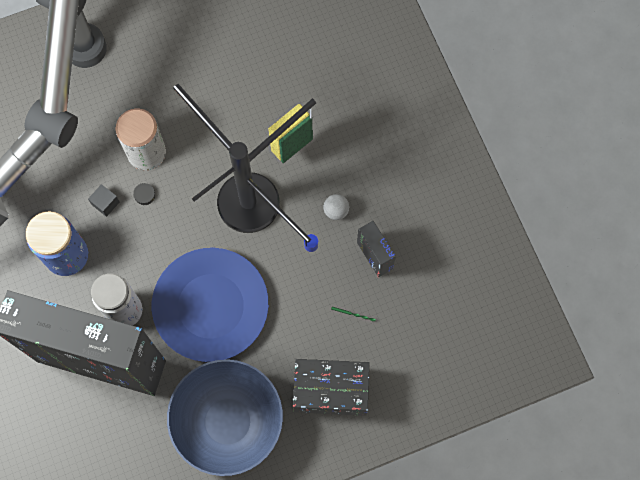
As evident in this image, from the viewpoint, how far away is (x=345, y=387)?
177.9 cm

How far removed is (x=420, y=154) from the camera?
1.952 m

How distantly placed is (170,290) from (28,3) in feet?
4.246

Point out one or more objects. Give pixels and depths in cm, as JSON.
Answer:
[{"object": "box", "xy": [81, 343], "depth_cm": 159.3}, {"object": "cap", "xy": [144, 194], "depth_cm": 191.9}]

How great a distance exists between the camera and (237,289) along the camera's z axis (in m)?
1.884

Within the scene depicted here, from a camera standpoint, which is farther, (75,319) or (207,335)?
(207,335)

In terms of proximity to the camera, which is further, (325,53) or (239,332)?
(325,53)

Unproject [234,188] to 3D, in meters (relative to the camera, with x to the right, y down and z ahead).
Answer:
(-0.143, -0.086, 1.920)

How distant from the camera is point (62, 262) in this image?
181.1cm

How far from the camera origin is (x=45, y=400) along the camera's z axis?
1.838 m

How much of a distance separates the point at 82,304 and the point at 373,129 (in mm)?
571

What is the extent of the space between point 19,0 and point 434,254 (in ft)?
4.879

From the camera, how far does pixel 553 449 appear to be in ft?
8.437

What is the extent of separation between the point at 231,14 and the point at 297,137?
0.321 metres

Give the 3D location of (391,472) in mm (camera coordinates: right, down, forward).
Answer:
(160, 519, 2558)

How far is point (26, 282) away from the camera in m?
1.891

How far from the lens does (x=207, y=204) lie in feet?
6.323

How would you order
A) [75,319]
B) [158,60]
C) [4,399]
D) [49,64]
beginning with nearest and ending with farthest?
[75,319]
[49,64]
[4,399]
[158,60]
